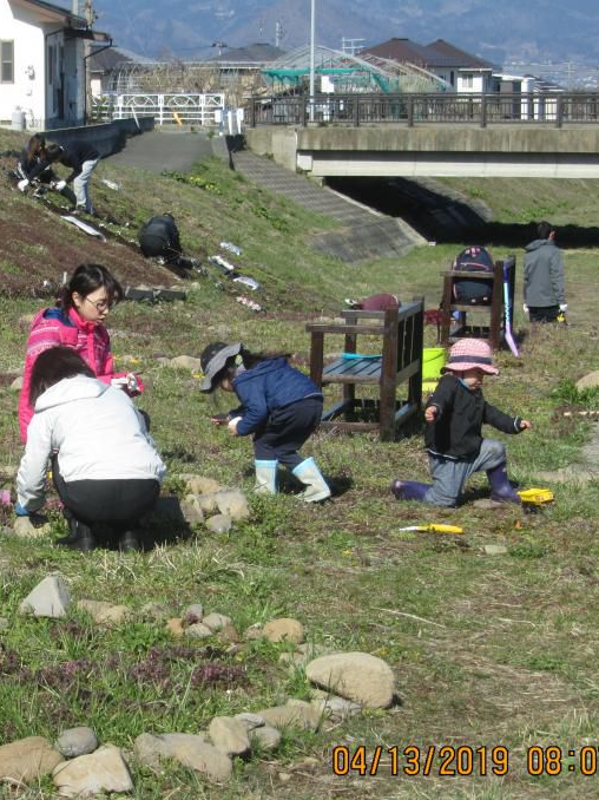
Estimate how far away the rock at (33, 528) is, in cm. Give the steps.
Endpoints: (12, 526), (50, 529)
Actual size ≈ 21.7 cm
Size in the image = sqrt((50 - 12)^2 + (529 - 526)^2) = 38 px
Focal length ≈ 1390 px
Depth = focal length * actual size / size in the image = 1390 * 21.7 / 38 = 793.8 cm
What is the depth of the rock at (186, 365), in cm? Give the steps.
Endpoints: (167, 360), (200, 369)
Actual size ≈ 37.3 cm
Size in the image = sqrt((200 - 167)^2 + (369 - 360)^2) = 34 px
Depth = focal length * actual size / size in the image = 1390 * 37.3 / 34 = 1524.9 cm
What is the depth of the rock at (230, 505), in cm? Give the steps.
Endpoints: (215, 505), (249, 506)
Actual size ≈ 20.1 cm
Size in the image = sqrt((249 - 215)^2 + (506 - 505)^2) = 34 px
Depth = focal length * actual size / size in the image = 1390 * 20.1 / 34 = 821.7 cm
